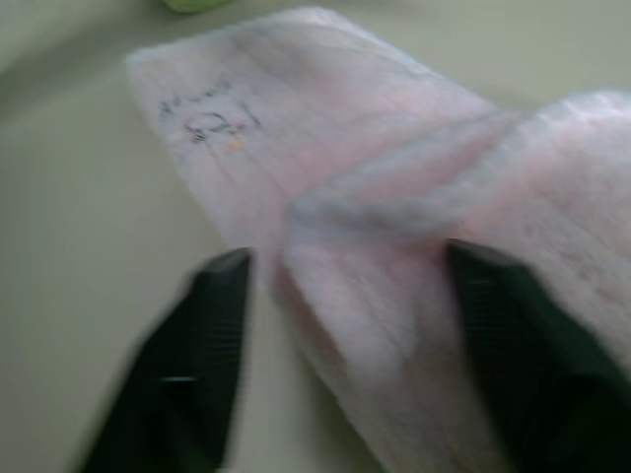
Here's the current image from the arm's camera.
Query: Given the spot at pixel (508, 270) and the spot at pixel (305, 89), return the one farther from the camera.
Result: The spot at pixel (305, 89)
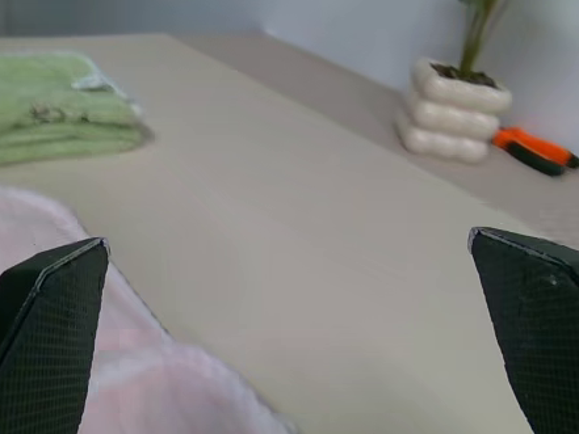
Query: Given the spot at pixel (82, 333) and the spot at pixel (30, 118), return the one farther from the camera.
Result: The spot at pixel (30, 118)
